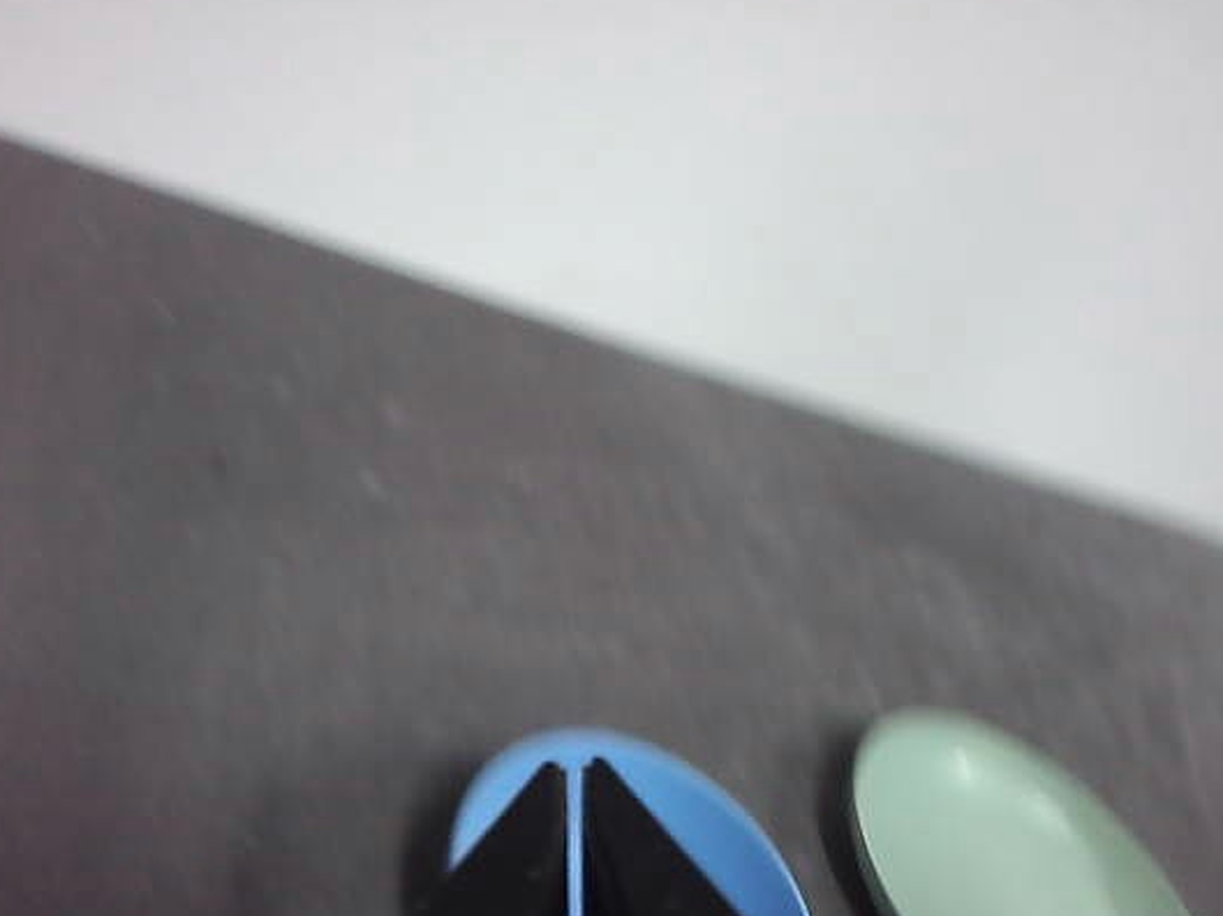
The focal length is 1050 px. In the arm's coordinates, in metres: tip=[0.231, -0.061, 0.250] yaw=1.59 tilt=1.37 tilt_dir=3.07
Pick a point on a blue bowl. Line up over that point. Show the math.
Blue bowl: at (745, 875)
Where the gripper would land: below the picture
Offset right in the picture: about 0.147 m
Offset up in the picture: about 0.174 m
Picture right, in the arm's axes = (cos(yaw), sin(yaw)) = (cos(1.59), sin(1.59)) = (-0.019, 1.000)
Picture up, in the arm's axes = (-sin(yaw), cos(yaw)) = (-1.000, -0.019)
Move = offset right * picture right + offset up * picture up = 0.147 * (-0.019, 1.000) + 0.174 * (-1.000, -0.019) = (-0.177, 0.144) m
Target = tip + move = (0.231, -0.061) + (-0.177, 0.144) = (0.054, 0.083) m
Distance to move = sqrt((-0.177)^2 + 0.144^2) = 0.228 m
Lined up already (within 0.02 m)? 0.228 >= 0.02, so no
